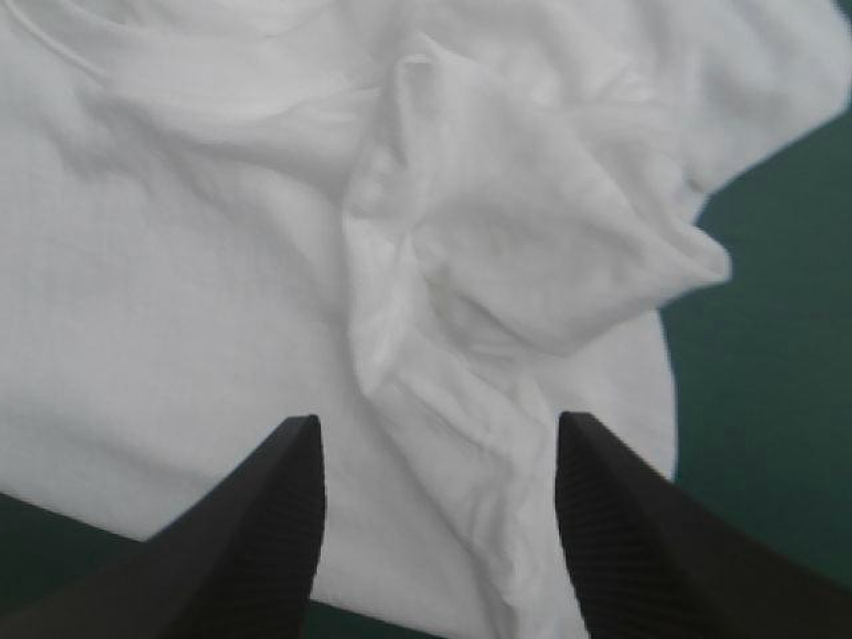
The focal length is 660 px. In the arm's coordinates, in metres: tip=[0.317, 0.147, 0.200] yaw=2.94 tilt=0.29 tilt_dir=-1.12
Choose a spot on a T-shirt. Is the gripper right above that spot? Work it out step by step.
T-shirt: pixel (175, 306)
Where the gripper would land: (481, 346)
Gap right in the picture ≈ -0.119 m
Gap up in the picture ≈ 0.005 m
Picture right, in the arm's axes = (cos(yaw), sin(yaw)) = (cos(2.94), sin(2.94)) = (-0.980, 0.200)
Picture up, in the arm's axes = (-sin(yaw), cos(yaw)) = (-0.200, -0.980)
Move = gap right * picture right + gap up * picture up = -0.119 * (-0.980, 0.200) + 0.005 * (-0.200, -0.980) = (0.116, -0.029) m
Target = tip + move = (0.317, 0.147) + (0.116, -0.029) = (0.433, 0.118) m
Length of the move = sqrt(0.116^2 + (-0.029)^2) = 0.120 m
Lined up (within 0.02 m)? 0.120 >= 0.02, so no
